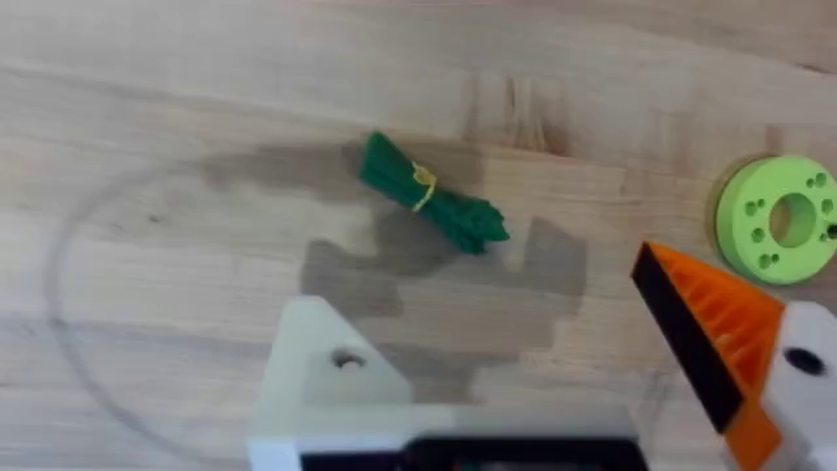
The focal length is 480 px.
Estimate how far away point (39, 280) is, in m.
0.27
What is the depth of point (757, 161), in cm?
33.2
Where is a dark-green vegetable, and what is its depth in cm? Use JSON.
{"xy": [432, 202], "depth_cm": 28.2}
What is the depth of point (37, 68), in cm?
26.5
